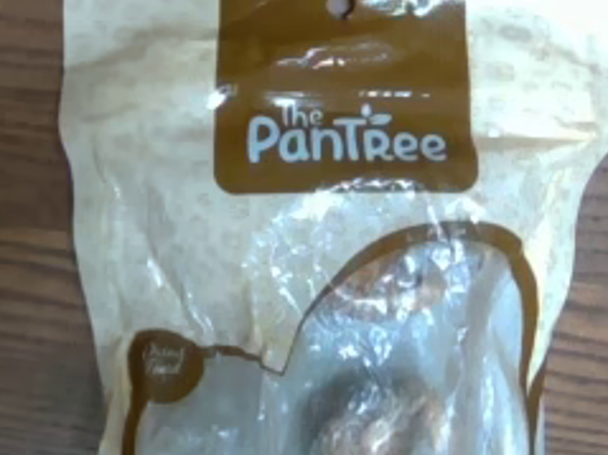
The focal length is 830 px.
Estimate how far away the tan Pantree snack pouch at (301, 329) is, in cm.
24.1
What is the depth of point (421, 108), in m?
0.223
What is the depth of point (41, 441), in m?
0.252
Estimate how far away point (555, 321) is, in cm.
25.0
